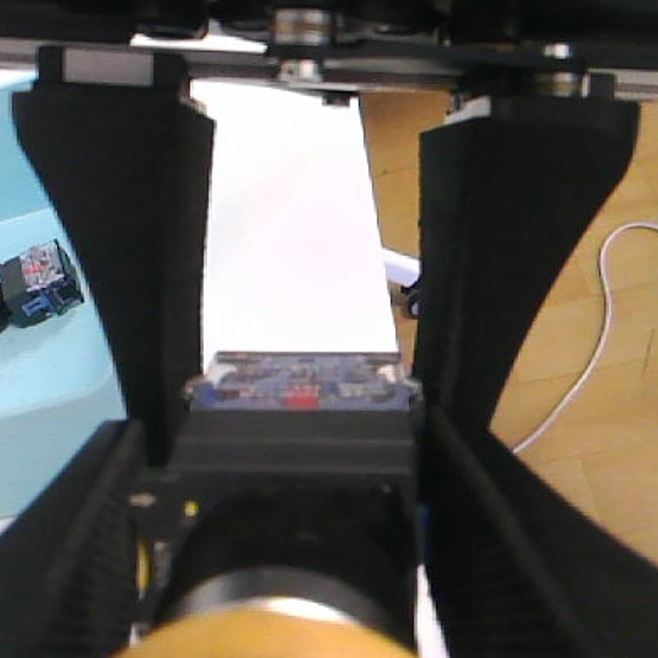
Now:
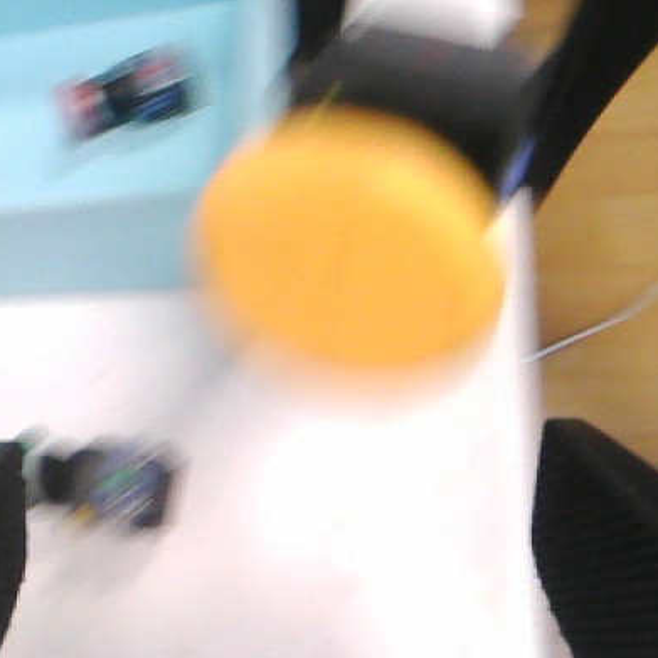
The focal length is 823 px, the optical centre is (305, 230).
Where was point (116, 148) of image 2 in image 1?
[4, 352]
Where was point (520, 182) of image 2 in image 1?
moved
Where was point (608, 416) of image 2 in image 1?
hidden
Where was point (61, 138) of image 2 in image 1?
out of view
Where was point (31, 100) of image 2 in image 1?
out of view
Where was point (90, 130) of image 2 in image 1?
out of view
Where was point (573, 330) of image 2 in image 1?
hidden
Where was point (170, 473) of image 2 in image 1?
out of view
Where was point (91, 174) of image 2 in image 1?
out of view
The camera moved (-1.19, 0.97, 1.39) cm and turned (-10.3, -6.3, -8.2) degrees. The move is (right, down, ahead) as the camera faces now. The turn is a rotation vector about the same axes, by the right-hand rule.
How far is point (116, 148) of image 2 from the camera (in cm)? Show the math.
In image 1: (4, 352)
Lens distortion: small
Without the rotation = (4, 352) rotated by (10.3, 6.3, 8.2) degrees = (101, 166)
Disparity in y = 166 - 148 = 18 px
Pixels from centre = 166 - 230 = -64 px
Depth = (focal length * move down - pixels from centre * move ahead) / disparity = (823 * 0.97 - (-64) * 1.39) / 18 = (798.31 - (-88.96)) / 18 = 887.27 / 18 = 49.3 cm
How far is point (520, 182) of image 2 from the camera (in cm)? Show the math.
In image 1: it moved, so can't triangulate
Depth by eye ~ 14.5 cm
